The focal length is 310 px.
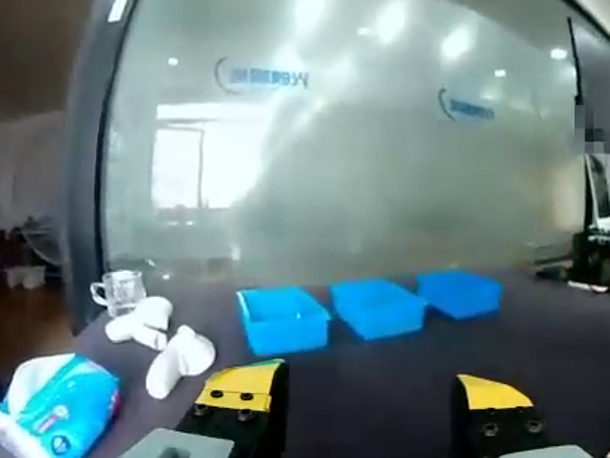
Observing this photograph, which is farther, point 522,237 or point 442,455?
point 522,237

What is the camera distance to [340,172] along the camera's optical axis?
2.597 feet

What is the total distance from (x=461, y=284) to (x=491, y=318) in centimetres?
15.3

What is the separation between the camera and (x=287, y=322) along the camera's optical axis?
41.4 centimetres

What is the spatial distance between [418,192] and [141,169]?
0.747 m

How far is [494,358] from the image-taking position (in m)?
0.340

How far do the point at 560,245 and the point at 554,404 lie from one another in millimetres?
1208

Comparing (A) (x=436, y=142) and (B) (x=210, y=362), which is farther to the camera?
(A) (x=436, y=142)

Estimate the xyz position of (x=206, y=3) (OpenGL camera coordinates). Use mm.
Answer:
(-303, 596, -659)

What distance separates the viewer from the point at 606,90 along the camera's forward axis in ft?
1.812

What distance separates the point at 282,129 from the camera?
747mm

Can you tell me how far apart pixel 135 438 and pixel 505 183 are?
1.178m

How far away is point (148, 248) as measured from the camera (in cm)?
70.2

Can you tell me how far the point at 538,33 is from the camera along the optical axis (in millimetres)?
926

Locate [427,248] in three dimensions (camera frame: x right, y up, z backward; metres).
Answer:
(0.359, -0.059, -0.874)

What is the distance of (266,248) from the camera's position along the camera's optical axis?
76.9 cm

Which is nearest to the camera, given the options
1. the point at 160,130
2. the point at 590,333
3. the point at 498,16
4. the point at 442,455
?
the point at 442,455

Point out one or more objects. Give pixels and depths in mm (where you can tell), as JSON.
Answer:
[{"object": "frosted glass wall", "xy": [330, 144]}, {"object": "glass mug", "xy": [118, 291]}, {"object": "tissue pack", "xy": [59, 409]}, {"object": "dark table", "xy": [374, 409], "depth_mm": 276}]
